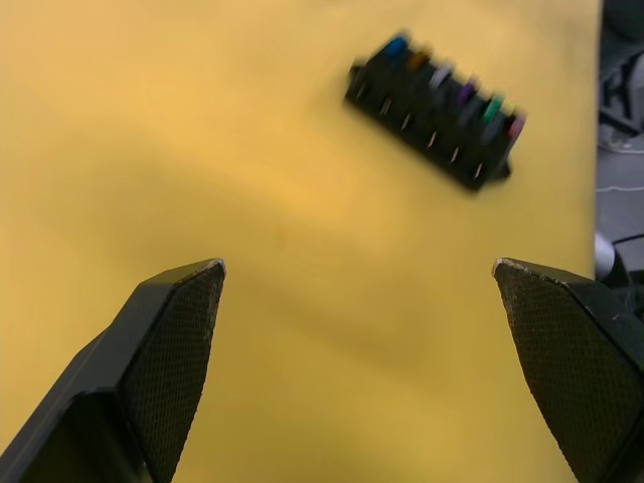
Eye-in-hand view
How far from the spot at pixel (119,323) is the small fuses at (440,91), in inches? Reply in plain English.
=> Roughly 7.4 in.
please estimate depth for the small fuses at (440,91)
Give it in inches. Reply in plain English.
=> Roughly 7.9 in from the viewpoint.
How distant is the spot at pixel (546,356) from the spot at pixel (198,347), in inches? Reply in plain English.
=> I get 2.8 in.
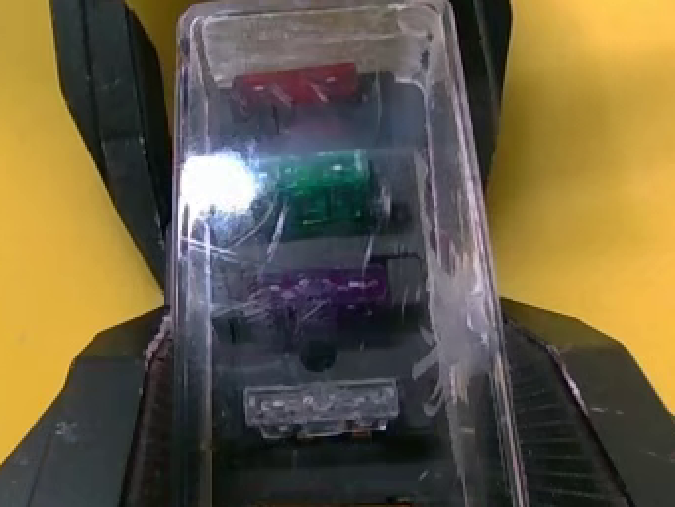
How far from the spot at pixel (6,256) is the small fuses at (325,412), in inches? Reply in plain English.
=> Roughly 3.1 in.
please estimate depth for the spot at pixel (46,424)
Give it in inches. Reply in plain English.
=> Roughly 2.7 in from the viewpoint.
How distant is the spot at pixel (567,442) from the spot at pixel (46,424), in inches? Reply in plain English.
=> I get 1.9 in.
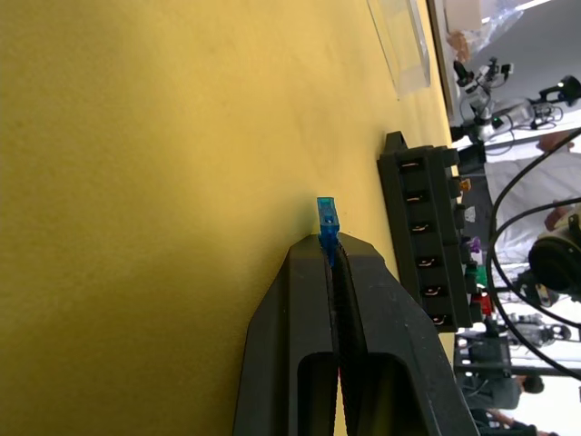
How far from the spot at pixel (153,140) is the tiny teal translucent blade fuse at (327,217), in inches? Reply in plain English.
=> Roughly 1.9 in.
please estimate depth for the spot at pixel (247,21)
Give it in inches. Reply in plain English.
=> Roughly 3.8 in from the viewpoint.
How distant is the spot at pixel (247,21) from the spot at pixel (315,196), in inches? Reply in plain English.
=> I get 2.1 in.
